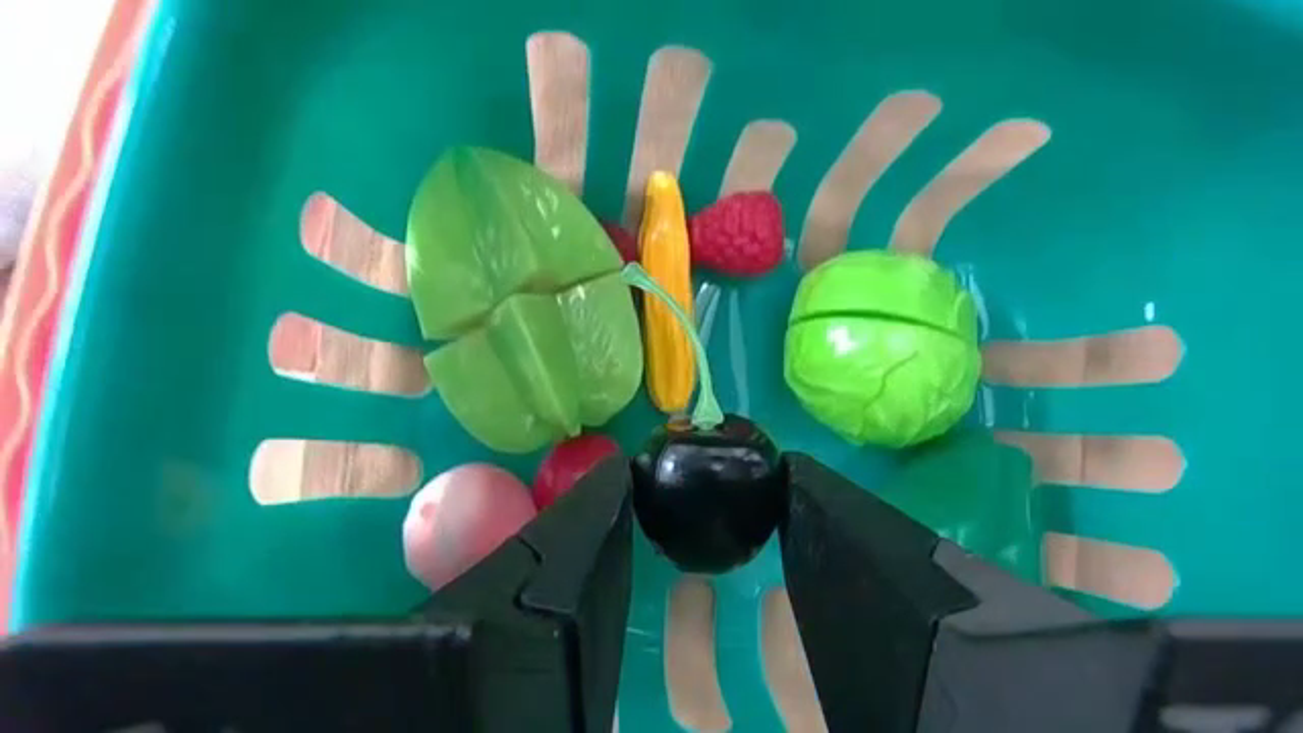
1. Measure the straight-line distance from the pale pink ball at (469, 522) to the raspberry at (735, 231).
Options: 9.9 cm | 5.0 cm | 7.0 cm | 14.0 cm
9.9 cm
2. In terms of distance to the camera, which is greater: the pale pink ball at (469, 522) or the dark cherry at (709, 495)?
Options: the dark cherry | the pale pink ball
the pale pink ball
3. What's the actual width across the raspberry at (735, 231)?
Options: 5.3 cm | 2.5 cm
2.5 cm
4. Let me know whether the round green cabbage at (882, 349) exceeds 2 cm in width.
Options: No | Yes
Yes
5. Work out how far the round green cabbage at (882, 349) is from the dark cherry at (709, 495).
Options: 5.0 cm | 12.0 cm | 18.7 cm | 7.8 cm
7.8 cm
